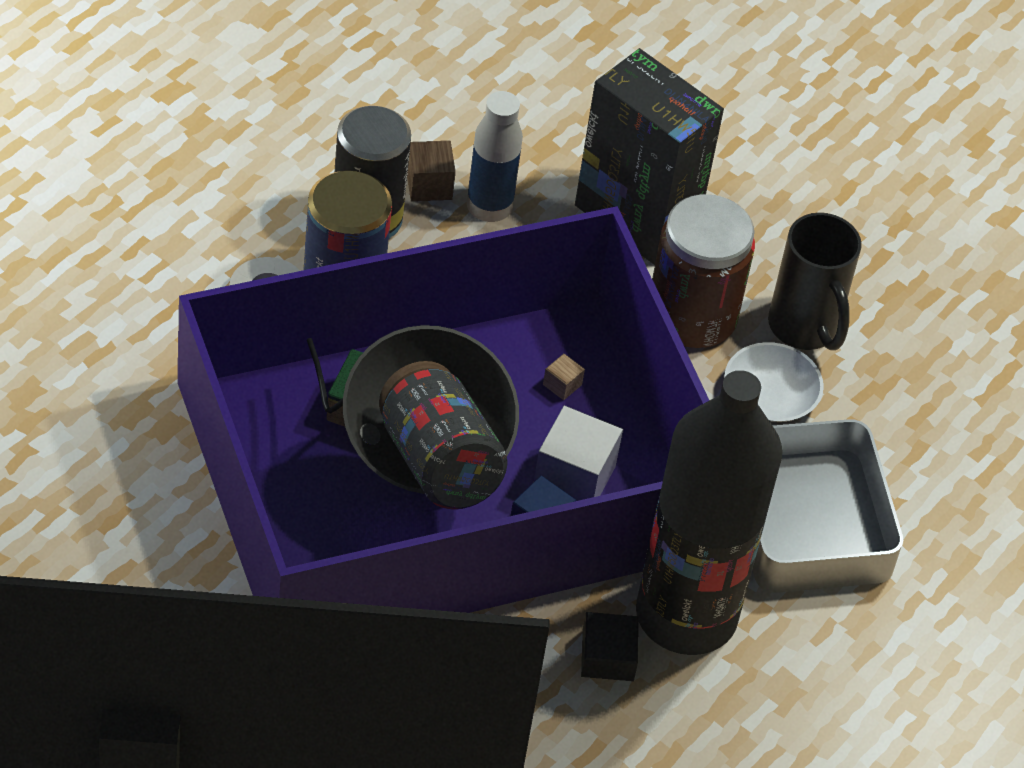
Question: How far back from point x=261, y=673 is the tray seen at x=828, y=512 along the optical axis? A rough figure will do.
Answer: 55 centimetres.

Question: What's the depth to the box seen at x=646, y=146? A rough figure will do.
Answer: 287 centimetres.

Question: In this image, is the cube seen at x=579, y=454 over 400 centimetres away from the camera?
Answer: No.

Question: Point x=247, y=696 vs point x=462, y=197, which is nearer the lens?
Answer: Point x=247, y=696.

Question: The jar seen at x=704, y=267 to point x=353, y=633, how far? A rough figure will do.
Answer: 73 centimetres.

